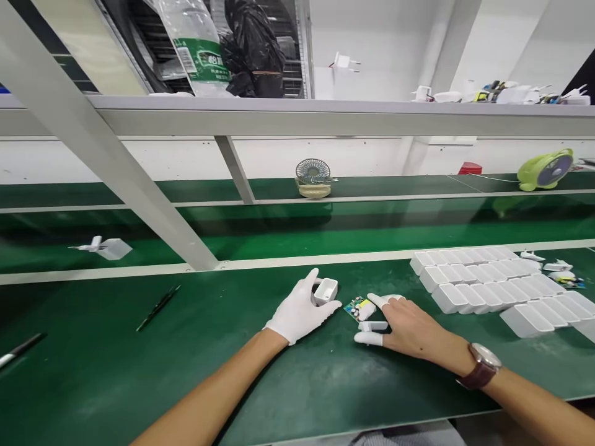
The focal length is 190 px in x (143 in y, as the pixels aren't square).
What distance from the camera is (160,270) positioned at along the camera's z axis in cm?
61.1

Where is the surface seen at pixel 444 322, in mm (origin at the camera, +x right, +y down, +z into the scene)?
(298, 272, 339)

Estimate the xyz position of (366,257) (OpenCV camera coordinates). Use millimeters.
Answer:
(167, 110, 442)

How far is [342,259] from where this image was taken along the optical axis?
446 mm

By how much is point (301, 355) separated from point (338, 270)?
23.4cm

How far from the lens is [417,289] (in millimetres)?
408

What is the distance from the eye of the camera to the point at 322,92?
6.439 feet

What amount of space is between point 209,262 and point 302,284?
0.959 feet

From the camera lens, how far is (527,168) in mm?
810

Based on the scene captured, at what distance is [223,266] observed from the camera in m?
0.58

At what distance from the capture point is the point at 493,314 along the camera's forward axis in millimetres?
329

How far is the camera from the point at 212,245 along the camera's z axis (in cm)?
68.3

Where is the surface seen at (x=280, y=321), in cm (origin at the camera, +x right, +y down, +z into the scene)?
(-2.7, 22.8, 34.9)

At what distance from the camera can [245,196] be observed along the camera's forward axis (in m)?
0.90

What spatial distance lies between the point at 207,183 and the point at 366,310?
162.5 centimetres
